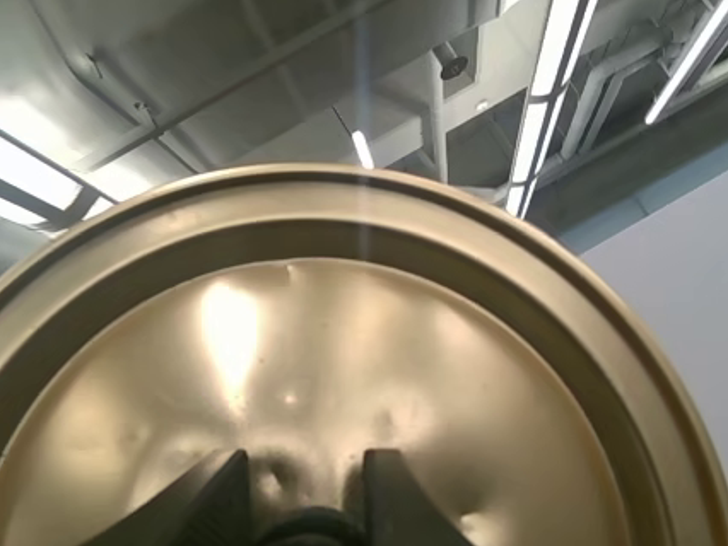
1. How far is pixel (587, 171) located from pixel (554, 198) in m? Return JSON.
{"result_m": 0.23}
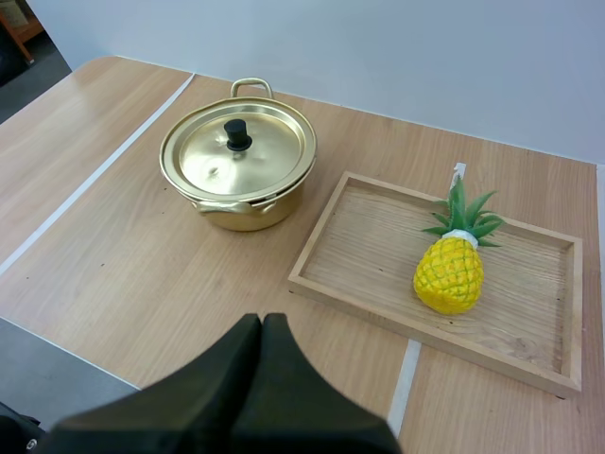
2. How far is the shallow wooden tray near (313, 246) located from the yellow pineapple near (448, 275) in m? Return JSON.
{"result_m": 0.14}
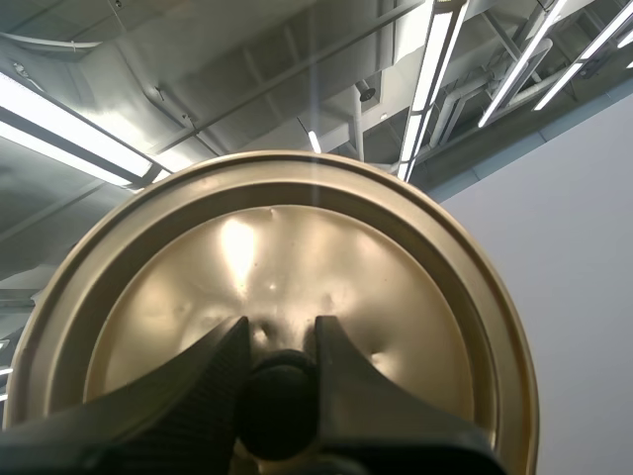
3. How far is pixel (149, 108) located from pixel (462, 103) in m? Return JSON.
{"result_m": 2.31}
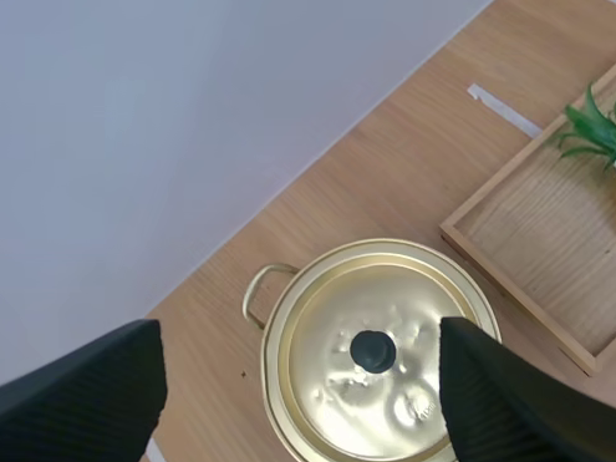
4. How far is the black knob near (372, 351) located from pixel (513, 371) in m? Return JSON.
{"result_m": 0.23}
